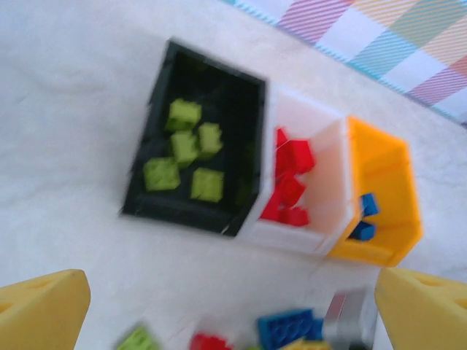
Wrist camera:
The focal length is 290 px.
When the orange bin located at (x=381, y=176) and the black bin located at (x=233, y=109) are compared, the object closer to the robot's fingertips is the black bin.
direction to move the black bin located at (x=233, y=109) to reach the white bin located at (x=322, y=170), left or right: right
